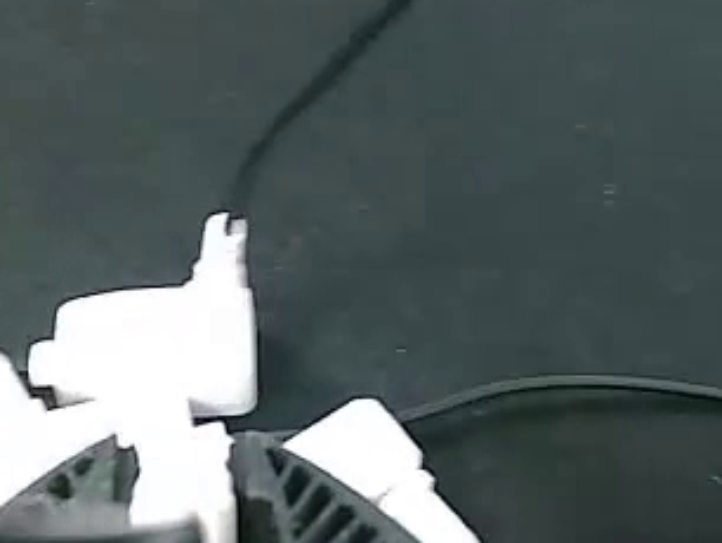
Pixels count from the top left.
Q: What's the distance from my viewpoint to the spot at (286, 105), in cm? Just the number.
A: 33.3
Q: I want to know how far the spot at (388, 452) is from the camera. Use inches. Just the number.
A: 9.0
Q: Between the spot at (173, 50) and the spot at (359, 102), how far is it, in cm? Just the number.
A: 6.7
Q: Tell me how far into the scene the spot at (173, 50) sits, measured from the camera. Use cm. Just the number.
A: 35.2
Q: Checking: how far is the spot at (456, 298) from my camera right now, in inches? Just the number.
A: 11.3
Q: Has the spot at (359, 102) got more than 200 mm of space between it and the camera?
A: yes
